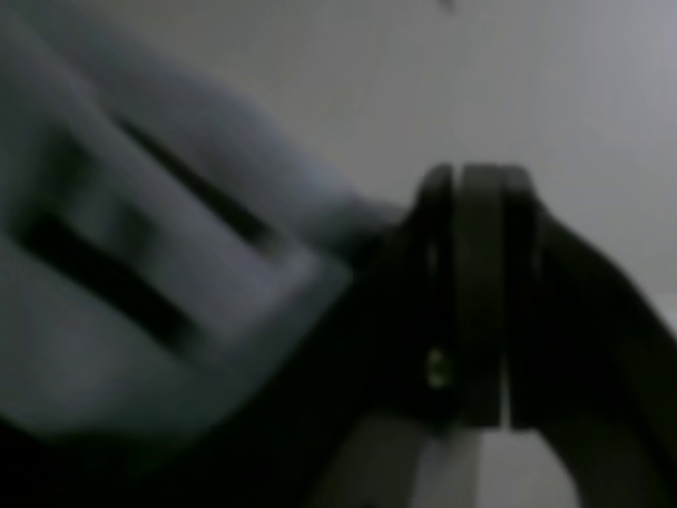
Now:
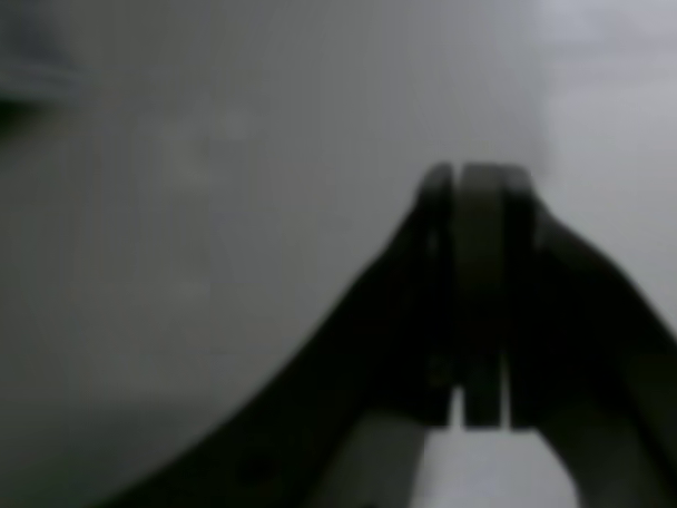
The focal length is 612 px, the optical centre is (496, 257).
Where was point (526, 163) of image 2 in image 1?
hidden
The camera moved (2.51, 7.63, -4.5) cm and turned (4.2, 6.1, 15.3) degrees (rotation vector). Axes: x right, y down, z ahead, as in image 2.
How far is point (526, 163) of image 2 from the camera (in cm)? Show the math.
In image 1: hidden, so can't triangulate
Depth ≈ 17.8 cm
